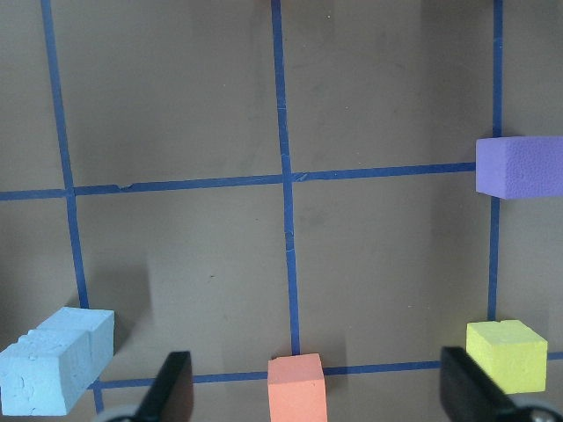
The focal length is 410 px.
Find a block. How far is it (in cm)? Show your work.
Pixel: (296, 377)
Edge pixels: (268, 391), (325, 387)
Size in the image = sqrt((325 - 268)^2 + (391 - 387)^2) = 57 px
True size ≈ 6.2 cm
Depth = focal length * true size / size in the image = 410 * 6.2 / 57 = 44.6 cm
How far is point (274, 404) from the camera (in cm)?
44.4
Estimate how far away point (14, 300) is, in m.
0.48
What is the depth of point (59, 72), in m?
0.44
